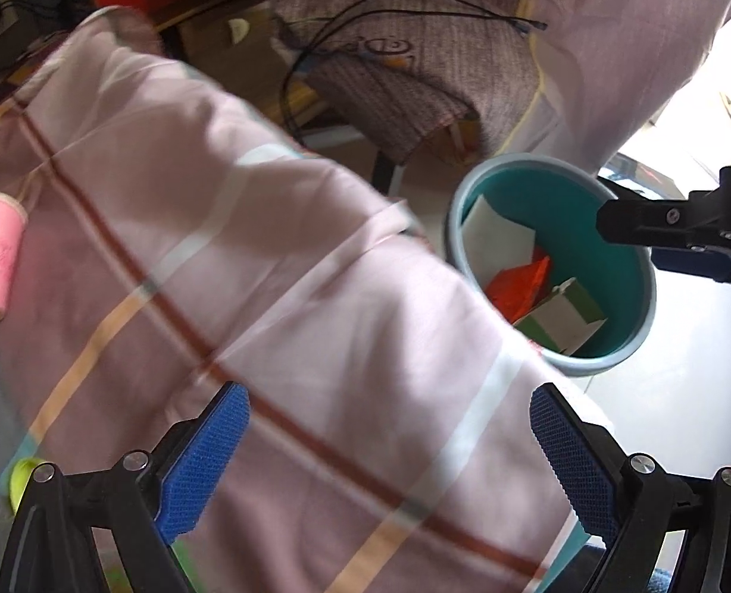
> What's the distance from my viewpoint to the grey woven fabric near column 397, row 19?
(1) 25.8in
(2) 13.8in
2
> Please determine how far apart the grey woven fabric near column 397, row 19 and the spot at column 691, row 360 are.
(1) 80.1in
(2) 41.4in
2
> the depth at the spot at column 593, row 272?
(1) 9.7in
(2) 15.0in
2
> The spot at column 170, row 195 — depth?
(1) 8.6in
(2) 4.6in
1
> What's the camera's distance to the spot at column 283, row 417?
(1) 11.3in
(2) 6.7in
2
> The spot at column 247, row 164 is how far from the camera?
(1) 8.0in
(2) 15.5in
1
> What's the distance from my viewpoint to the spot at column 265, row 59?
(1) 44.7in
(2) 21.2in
2
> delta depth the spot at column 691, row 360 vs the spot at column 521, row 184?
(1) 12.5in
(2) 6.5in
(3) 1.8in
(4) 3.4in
1
